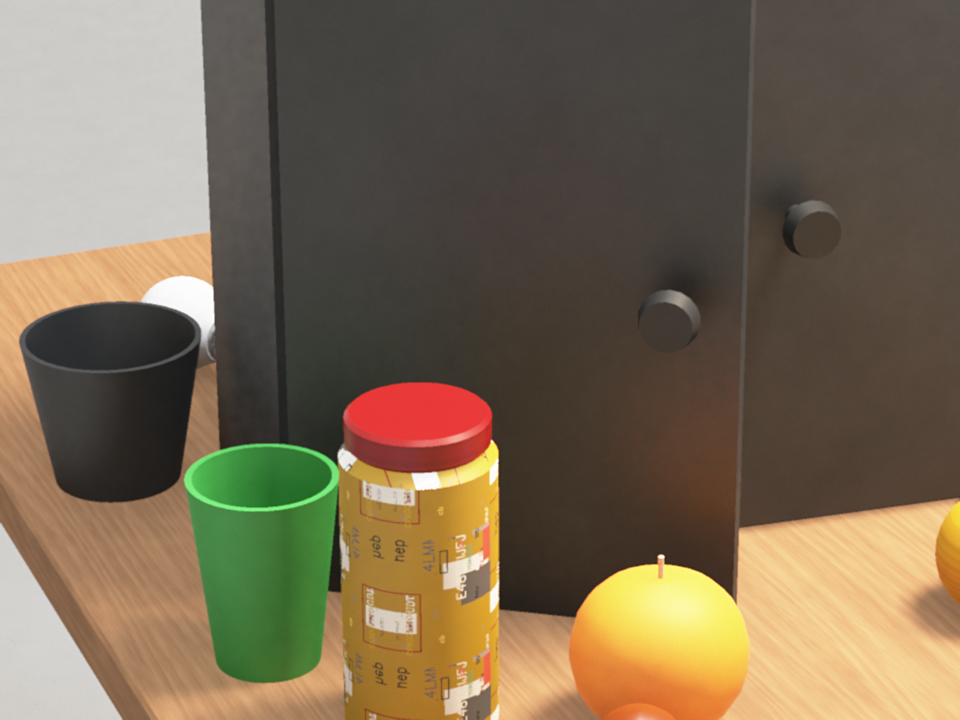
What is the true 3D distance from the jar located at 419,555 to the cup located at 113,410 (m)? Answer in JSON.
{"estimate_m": 0.29}
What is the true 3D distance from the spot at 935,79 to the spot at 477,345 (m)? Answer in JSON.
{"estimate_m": 0.26}
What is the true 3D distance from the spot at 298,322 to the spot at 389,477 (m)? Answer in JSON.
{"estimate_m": 0.16}
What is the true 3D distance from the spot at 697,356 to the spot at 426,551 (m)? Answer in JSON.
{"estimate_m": 0.17}
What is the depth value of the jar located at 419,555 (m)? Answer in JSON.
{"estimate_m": 1.29}
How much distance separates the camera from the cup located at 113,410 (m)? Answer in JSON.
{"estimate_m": 1.54}
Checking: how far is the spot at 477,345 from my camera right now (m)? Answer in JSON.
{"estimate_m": 1.40}
